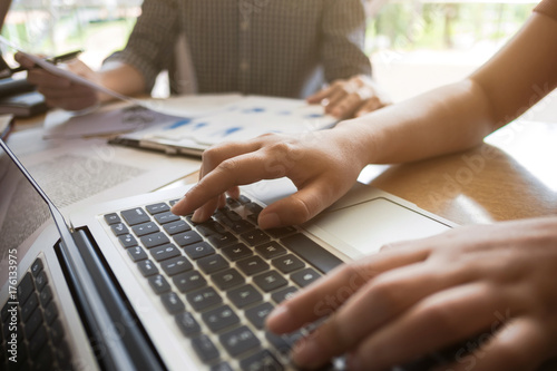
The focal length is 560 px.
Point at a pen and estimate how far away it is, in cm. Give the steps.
Position in the image: (54, 60)
Edge pixels: (11, 71), (82, 51)
Span in the image = sqrt((82 - 11)^2 + (71 - 51)^2) = 74 px
Real span: about 11.0 cm
Depth = focal length * real span / span in the image = 560 * 11.0 / 74 = 83.2 cm
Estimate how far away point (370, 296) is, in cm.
34.7
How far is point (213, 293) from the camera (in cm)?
40.0
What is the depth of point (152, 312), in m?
0.39
